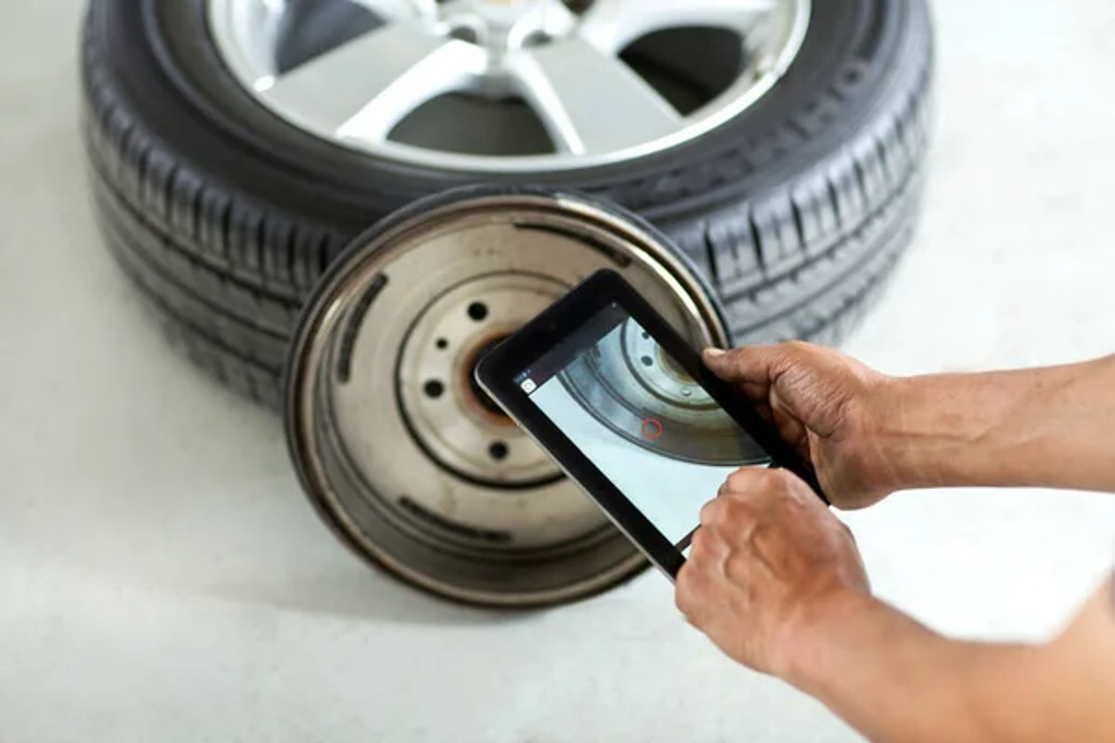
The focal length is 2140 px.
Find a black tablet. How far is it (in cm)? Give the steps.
Position in the image: (632, 413)
Edges: (528, 324), (826, 498)
Size in pixels = sqrt((826 - 528)^2 + (498 - 324)^2) = 345 px
Real size: about 17.5 cm
Depth = focal length * real size / size in pixels = 2140 * 17.5 / 345 = 108.6 cm
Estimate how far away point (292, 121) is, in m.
1.23
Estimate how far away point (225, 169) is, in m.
1.20
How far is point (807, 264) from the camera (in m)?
1.23
